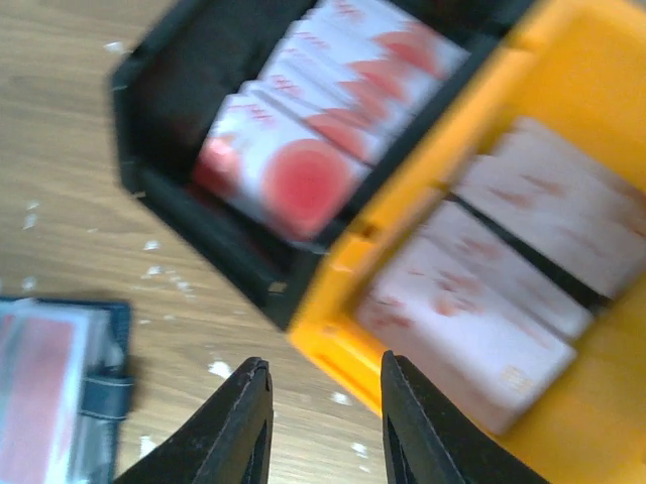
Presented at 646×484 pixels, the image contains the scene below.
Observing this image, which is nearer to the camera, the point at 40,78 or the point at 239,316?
the point at 239,316

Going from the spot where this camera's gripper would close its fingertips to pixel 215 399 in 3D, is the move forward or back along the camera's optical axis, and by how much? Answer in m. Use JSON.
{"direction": "back", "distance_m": 0.025}

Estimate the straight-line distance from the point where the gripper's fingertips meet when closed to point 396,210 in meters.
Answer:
0.07

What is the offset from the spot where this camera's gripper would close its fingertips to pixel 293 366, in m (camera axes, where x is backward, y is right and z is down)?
(-0.115, -0.017, 0.033)

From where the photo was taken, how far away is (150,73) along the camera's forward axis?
168mm

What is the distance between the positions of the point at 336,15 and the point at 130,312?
0.21 meters

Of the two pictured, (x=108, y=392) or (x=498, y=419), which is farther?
(x=108, y=392)

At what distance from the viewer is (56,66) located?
0.852 feet

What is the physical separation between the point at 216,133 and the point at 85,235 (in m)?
0.10

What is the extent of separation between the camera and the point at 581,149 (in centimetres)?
19.5

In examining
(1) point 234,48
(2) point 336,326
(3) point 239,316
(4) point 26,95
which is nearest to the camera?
(2) point 336,326

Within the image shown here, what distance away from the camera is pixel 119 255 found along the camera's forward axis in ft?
0.76

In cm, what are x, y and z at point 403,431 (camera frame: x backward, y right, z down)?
(-8.0, 1.6, 3.8)

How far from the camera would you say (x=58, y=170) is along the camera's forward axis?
0.25 m

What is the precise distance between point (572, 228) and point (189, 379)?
0.21 m

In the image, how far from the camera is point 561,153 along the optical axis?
0.20m

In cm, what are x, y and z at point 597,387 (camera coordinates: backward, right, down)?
(-16.1, 11.2, 6.0)

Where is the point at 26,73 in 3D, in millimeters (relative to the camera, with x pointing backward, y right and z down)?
(-262, -199, -114)

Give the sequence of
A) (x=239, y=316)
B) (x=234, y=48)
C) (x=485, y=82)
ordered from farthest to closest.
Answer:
(x=239, y=316)
(x=234, y=48)
(x=485, y=82)

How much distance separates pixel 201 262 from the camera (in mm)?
226

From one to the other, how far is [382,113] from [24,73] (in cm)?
24.1

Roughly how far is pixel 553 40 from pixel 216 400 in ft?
0.58

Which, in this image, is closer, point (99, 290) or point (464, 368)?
point (464, 368)

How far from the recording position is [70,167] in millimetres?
246

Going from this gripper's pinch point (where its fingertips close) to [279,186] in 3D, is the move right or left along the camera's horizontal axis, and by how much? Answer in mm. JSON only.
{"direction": "left", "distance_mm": 25}

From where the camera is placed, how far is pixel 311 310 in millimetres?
162

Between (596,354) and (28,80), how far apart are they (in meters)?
0.37
